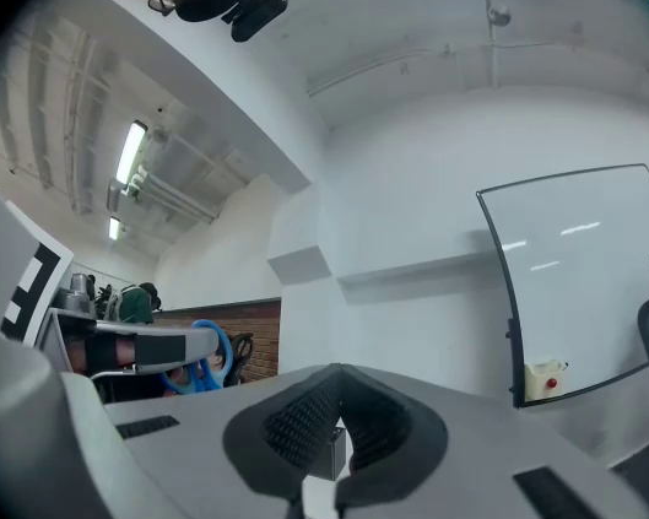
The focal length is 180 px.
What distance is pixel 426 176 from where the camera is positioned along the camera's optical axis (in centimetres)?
100.7

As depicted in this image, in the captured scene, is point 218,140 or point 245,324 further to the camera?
point 218,140

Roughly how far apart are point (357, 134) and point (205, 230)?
101.09 inches

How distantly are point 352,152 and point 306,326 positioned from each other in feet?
4.616

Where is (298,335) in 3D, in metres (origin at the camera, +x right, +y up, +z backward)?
(-0.158, -0.444, -1.038)

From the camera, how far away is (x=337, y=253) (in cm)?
113.5

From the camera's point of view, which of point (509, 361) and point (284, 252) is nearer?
point (509, 361)

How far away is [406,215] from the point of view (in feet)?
3.217

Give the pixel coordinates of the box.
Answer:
(331, 453)

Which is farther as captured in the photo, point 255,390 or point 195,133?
point 195,133

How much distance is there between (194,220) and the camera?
3136 mm

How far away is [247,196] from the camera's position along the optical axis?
2271 millimetres

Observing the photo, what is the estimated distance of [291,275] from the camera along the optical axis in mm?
1186

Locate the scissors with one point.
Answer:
(203, 365)

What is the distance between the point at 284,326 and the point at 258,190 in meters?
1.720

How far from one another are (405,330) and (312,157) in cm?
136.9

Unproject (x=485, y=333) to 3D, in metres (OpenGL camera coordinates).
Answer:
(0.787, -0.359, -0.673)

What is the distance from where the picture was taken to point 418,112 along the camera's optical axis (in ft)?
4.176

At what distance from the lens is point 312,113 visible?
1508 mm
